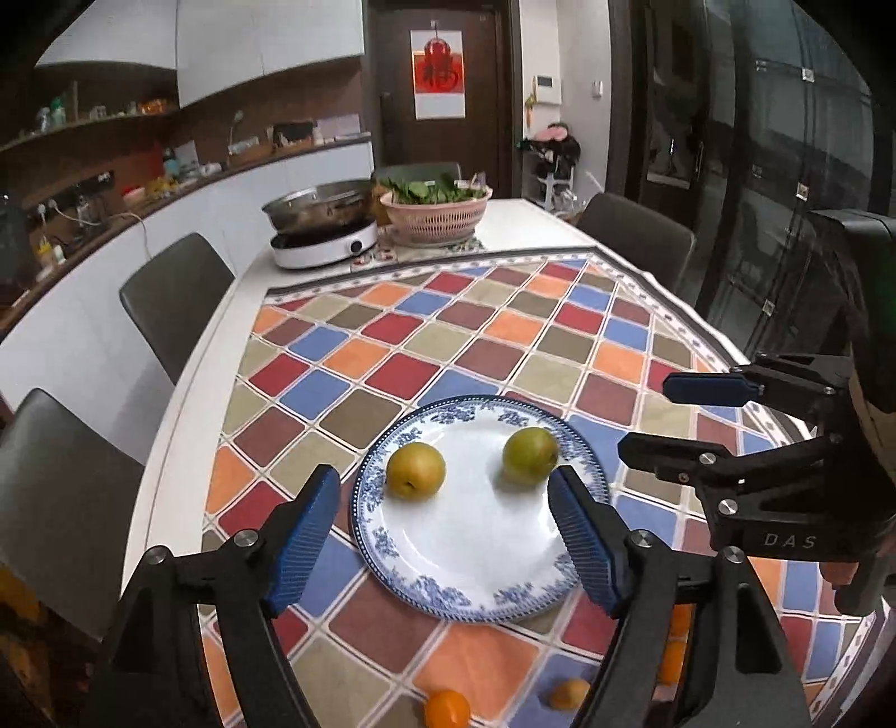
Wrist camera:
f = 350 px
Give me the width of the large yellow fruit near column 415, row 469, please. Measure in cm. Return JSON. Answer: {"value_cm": 4.7}
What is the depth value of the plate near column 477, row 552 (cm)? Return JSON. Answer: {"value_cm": 24.4}
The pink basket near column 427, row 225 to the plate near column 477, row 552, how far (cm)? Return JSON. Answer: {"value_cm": 61.1}
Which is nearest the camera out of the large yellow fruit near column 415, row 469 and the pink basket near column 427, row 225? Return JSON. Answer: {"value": "large yellow fruit"}
